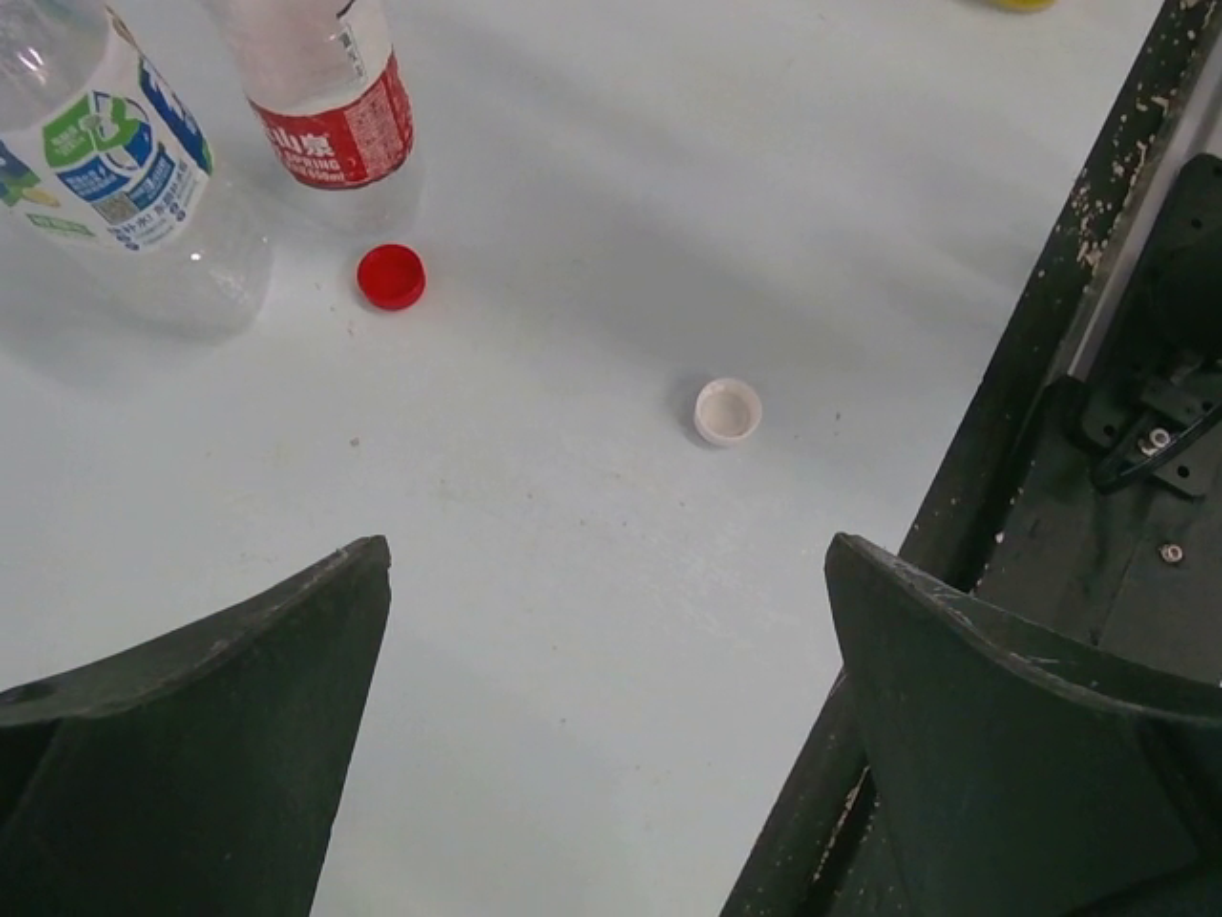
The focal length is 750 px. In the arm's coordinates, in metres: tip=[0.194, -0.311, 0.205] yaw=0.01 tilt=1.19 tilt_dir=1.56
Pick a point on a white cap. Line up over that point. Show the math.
White cap: pixel (728, 405)
Going straight down, the gripper lands at: (589, 636)
Gap right in the image ≈ 0.066 m
Gap up in the image ≈ 0.109 m
Image right, in the arm's axes = (cos(yaw), sin(yaw)) = (cos(0.01), sin(0.01)) = (1.000, 0.010)
Image up, in the arm's axes = (-sin(yaw), cos(yaw)) = (-0.010, 1.000)
Move = gap right * image right + gap up * image up = 0.066 * (1.000, 0.010) + 0.109 * (-0.010, 1.000) = (0.065, 0.110) m
Goal = tip + move = (0.194, -0.311) + (0.065, 0.110) = (0.259, -0.201) m
Length of the move = sqrt(0.065^2 + 0.110^2) = 0.128 m
Lined up before moving (within 0.02 m)? 0.128 >= 0.02, so no
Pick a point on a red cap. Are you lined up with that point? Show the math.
Red cap: pixel (392, 277)
Going straight down, the gripper lands at: (589, 636)
Gap right in the image ≈ -0.099 m
Gap up in the image ≈ 0.172 m
Image right, in the arm's axes = (cos(yaw), sin(yaw)) = (cos(0.01), sin(0.01)) = (1.000, 0.010)
Image up, in the arm's axes = (-sin(yaw), cos(yaw)) = (-0.010, 1.000)
Move = gap right * image right + gap up * image up = -0.099 * (1.000, 0.010) + 0.172 * (-0.010, 1.000) = (-0.101, 0.171) m
Goal = tip + move = (0.194, -0.311) + (-0.101, 0.171) = (0.093, -0.140) m
Length of the move = sqrt((-0.101)^2 + 0.171^2) = 0.199 m
Lined up (within 0.02 m)? 0.199 >= 0.02, so no
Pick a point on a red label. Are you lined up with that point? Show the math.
Red label: pixel (340, 148)
Going straight down, the gripper lands at: (589, 636)
Gap right in the image ≈ -0.107 m
Gap up in the image ≈ 0.191 m
Image right, in the arm's axes = (cos(yaw), sin(yaw)) = (cos(0.01), sin(0.01)) = (1.000, 0.010)
Image up, in the arm's axes = (-sin(yaw), cos(yaw)) = (-0.010, 1.000)
Move = gap right * image right + gap up * image up = -0.107 * (1.000, 0.010) + 0.191 * (-0.010, 1.000) = (-0.109, 0.190) m
Goal = tip + move = (0.194, -0.311) + (-0.109, 0.190) = (0.085, -0.121) m
Length of the move = sqrt((-0.109)^2 + 0.190^2) = 0.219 m
Lined up (within 0.02 m)? 0.219 >= 0.02, so no
